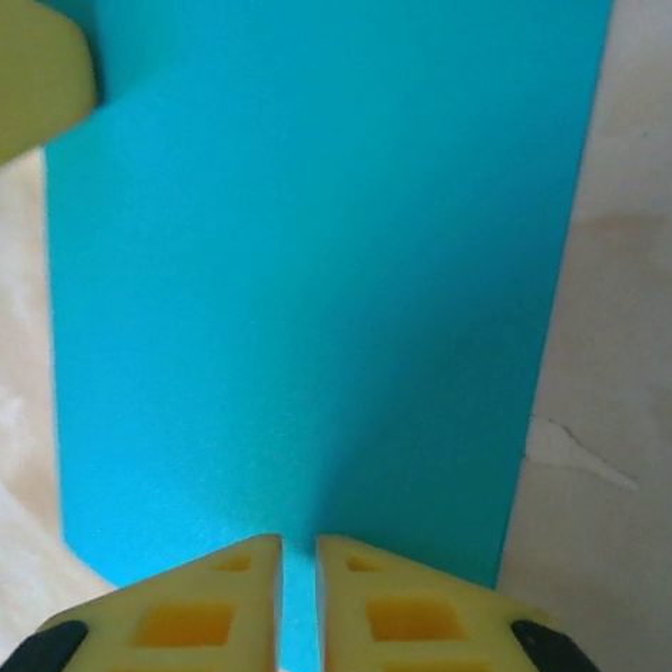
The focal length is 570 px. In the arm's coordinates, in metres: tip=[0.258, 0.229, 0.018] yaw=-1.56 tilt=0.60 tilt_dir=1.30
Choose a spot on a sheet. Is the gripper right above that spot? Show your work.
Sheet: at (313, 257)
Where the gripper would land: (326, 536)
Error right in the picture: about -0.002 m
Error up in the picture: about 0.049 m
Picture right, in the arm's axes = (cos(yaw), sin(yaw)) = (cos(-1.56), sin(-1.56)) = (0.011, -1.000)
Picture up, in the arm's axes = (-sin(yaw), cos(yaw)) = (1.000, 0.011)
Move = error right * picture right + error up * picture up = -0.002 * (0.011, -1.000) + 0.049 * (1.000, 0.011) = (0.049, 0.003) m
Goal = tip + move = (0.258, 0.229) + (0.049, 0.003) = (0.307, 0.232) m
Distance to move = sqrt(0.049^2 + 0.003^2) = 0.049 m
Lined up (within 0.02 m)? 0.049 >= 0.02, so no
